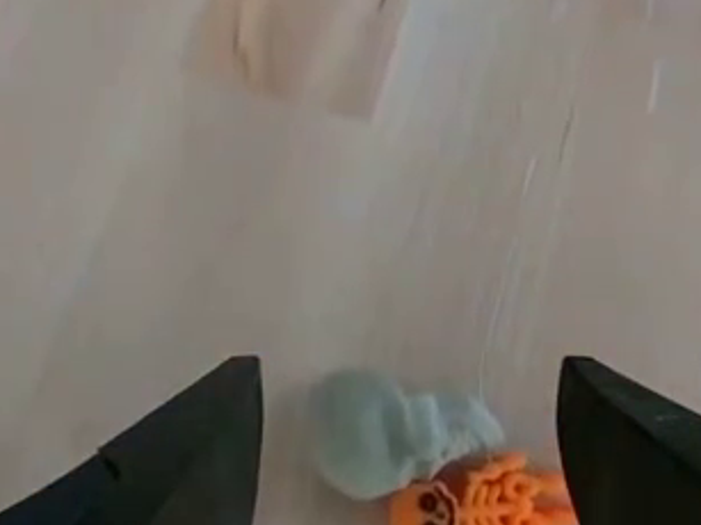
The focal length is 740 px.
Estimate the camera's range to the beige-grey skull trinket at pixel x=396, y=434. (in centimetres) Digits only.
12.2

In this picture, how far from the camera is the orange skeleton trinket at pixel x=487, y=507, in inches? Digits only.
4.9

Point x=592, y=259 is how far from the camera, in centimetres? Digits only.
15.2

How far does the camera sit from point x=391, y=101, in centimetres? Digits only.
16.1

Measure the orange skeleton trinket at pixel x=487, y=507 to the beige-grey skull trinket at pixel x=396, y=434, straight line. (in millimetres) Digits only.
21

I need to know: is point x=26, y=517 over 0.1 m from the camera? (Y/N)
N

